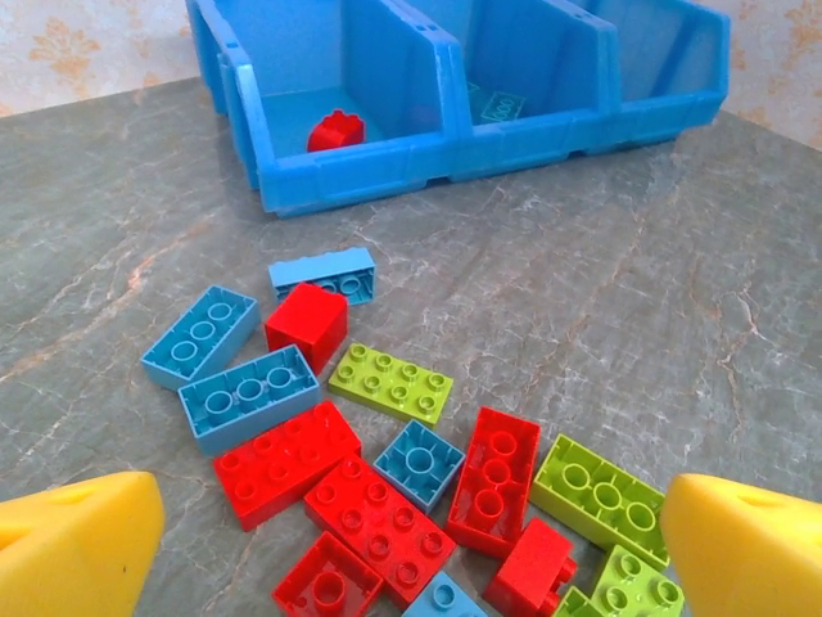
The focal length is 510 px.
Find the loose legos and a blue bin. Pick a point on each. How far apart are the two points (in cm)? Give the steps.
Loose legos: at (379, 516), depth ≈ 21.9 cm
Blue bin: at (373, 174), depth ≈ 37.3 cm
Offset across the image ≈ 19.0 cm
Depth offset = 37.3 - 21.9 = 15.4 cm
Straight-line distance = √(offset across the image² + depth offset²) = √(19.0² + 15.4²) = 24.5 cm
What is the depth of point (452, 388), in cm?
29.3
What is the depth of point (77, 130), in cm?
45.4
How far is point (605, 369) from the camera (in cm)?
31.2
